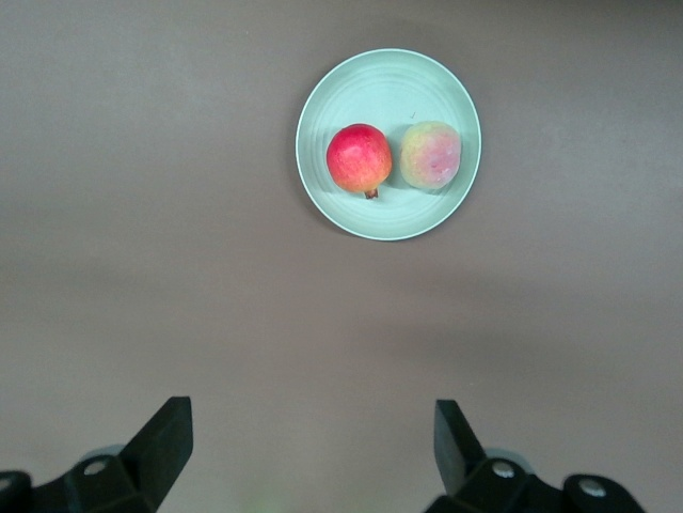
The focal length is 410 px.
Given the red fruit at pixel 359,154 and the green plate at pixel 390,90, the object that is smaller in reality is the red fruit.
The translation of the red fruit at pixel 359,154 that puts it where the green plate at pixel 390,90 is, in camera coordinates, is 0.040 metres right, 0.093 metres up and 0.054 metres forward.
